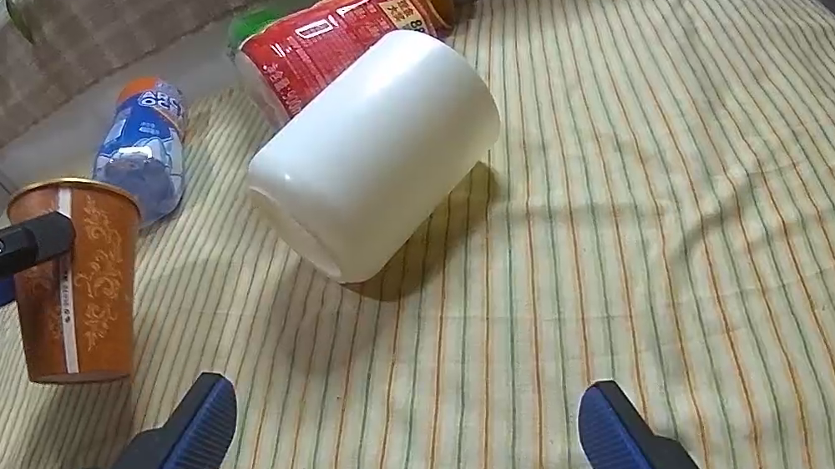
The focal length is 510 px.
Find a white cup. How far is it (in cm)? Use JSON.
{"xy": [390, 137], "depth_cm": 19.8}
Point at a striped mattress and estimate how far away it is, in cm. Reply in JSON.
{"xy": [711, 212], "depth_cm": 18.8}
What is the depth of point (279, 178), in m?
0.190
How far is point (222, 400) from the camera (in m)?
0.104
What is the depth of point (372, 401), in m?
0.192
